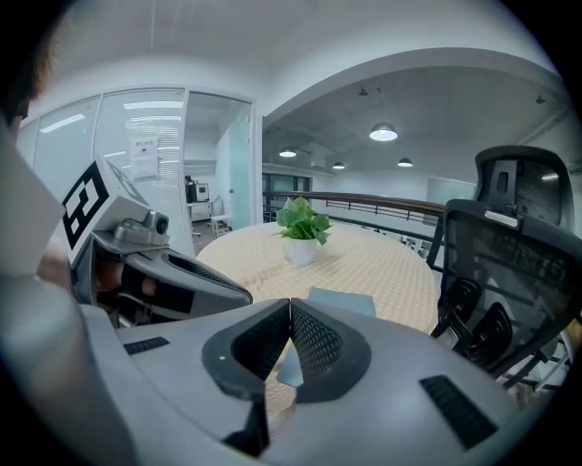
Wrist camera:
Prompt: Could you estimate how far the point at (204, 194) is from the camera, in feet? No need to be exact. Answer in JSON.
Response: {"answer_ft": 10}

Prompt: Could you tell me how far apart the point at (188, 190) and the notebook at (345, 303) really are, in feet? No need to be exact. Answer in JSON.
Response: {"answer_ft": 13}

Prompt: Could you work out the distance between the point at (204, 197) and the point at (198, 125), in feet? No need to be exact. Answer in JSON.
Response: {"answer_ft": 8}

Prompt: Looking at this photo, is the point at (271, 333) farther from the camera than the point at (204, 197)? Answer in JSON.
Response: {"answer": false}

